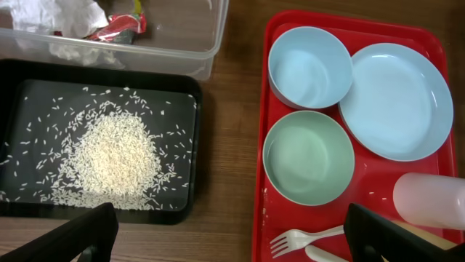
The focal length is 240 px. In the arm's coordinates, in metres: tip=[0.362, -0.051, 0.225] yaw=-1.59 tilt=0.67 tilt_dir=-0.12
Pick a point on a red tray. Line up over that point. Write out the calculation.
Red tray: at (281, 215)
Where the gripper would land: (217, 191)
Offset right in the image ≈ 0.090 m
Offset up in the image ≈ -0.031 m
Image right, in the arm's axes = (cos(yaw), sin(yaw)) = (cos(-1.59), sin(-1.59)) = (-0.019, -1.000)
Image up, in the arm's axes = (-sin(yaw), cos(yaw)) = (1.000, -0.019)
Move = offset right × image right + offset up × image up = 0.090 × (-0.019, -1.000) + (-0.031) × (1.000, -0.019) = (-0.033, -0.089) m
New position = tip + move = (0.362, -0.051) + (-0.033, -0.089) = (0.329, -0.140) m
Length of the move = √((-0.033)² + (-0.089)²) = 0.095 m
Lined up to begin with (within 0.02 m)? 0.095 ≥ 0.02, so no
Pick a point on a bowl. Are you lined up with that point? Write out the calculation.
Bowl: at (309, 157)
Where the gripper would land: (217, 191)
Offset right in the image ≈ 0.132 m
Offset up in the image ≈ 0.050 m
Image right, in the arm's axes = (cos(yaw), sin(yaw)) = (cos(-1.59), sin(-1.59)) = (-0.019, -1.000)
Image up, in the arm's axes = (-sin(yaw), cos(yaw)) = (1.000, -0.019)
Move = offset right × image right + offset up × image up = 0.132 × (-0.019, -1.000) + 0.050 × (1.000, -0.019) = (0.047, -0.133) m
New position = tip + move = (0.362, -0.051) + (0.047, -0.133) = (0.409, -0.184) m
Length of the move = √(0.047² + (-0.133)²) = 0.141 m
Lined up (within 0.02 m)? 0.141 ≥ 0.02, so no
